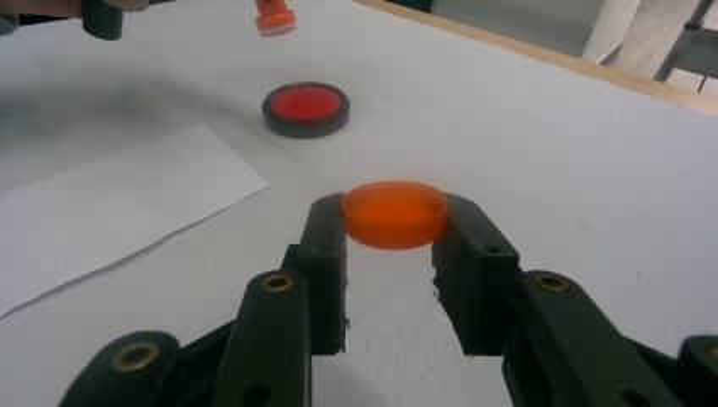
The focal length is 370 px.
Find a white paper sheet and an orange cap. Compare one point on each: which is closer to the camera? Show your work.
White paper sheet: at (85, 216), depth ≈ 21.5 cm
Orange cap: at (275, 21), depth ≈ 23.6 cm
Compare the depths: 21.5 < 23.6
Answer: white paper sheet
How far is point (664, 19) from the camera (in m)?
2.244
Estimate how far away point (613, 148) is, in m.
0.274
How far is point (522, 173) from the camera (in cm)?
25.0
